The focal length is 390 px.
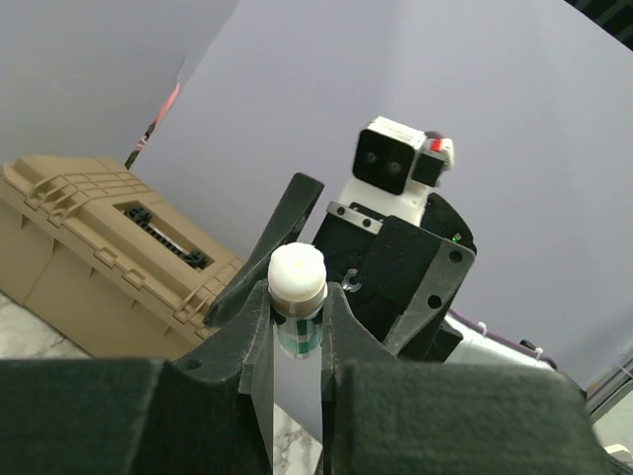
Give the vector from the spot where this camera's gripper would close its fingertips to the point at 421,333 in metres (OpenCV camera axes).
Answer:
(0.067, 0.035, 0.080)

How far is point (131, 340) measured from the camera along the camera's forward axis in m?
0.587

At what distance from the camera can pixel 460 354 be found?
372mm

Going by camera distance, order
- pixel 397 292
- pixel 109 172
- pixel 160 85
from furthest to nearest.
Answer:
pixel 160 85, pixel 109 172, pixel 397 292

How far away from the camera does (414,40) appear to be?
2.412 feet

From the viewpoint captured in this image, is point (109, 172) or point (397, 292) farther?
point (109, 172)

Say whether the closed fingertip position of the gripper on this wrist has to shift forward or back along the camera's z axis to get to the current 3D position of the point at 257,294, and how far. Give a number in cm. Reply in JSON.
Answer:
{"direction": "back", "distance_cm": 2.2}

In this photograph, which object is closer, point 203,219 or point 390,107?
point 390,107

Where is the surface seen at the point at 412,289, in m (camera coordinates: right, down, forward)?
(0.060, 0.030, 0.248)

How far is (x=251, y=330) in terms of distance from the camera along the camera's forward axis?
96 millimetres

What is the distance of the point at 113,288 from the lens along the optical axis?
0.565 metres

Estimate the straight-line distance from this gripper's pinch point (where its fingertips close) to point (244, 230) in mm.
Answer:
714

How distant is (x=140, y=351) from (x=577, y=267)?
0.783 metres

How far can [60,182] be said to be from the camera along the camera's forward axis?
551 mm

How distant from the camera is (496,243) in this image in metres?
0.748

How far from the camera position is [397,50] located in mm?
744

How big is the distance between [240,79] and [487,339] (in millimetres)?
694

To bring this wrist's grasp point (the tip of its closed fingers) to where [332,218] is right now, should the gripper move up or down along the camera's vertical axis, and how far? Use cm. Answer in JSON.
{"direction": "up", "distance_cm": 3.6}

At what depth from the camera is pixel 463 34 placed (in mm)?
716

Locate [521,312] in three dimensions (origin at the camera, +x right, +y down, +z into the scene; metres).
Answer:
(0.396, 0.137, 0.755)

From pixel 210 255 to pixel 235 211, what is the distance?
7.43 inches

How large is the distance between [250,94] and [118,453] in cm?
85.6

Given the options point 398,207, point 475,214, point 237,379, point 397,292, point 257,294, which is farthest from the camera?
point 475,214

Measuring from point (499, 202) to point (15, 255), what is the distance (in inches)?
32.36

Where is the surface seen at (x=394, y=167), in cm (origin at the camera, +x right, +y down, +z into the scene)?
(5.0, -5.1, 26.3)

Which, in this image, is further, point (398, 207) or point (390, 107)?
point (390, 107)

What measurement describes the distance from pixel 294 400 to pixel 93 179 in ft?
1.974
